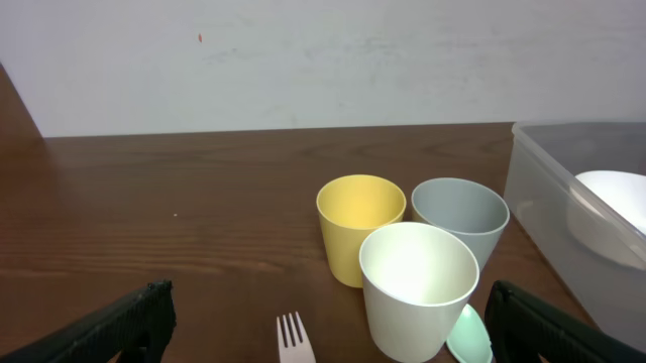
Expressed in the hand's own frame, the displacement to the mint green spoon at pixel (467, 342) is 0.109 metres right, 0.142 metres down and 0.095 metres forward.
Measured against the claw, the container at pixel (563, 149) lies right.
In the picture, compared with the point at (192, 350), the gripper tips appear higher.
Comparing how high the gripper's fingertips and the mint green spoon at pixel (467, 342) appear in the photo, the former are higher.
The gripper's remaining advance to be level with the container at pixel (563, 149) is 0.266 metres.
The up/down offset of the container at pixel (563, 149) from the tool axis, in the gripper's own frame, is 0.052 metres down.
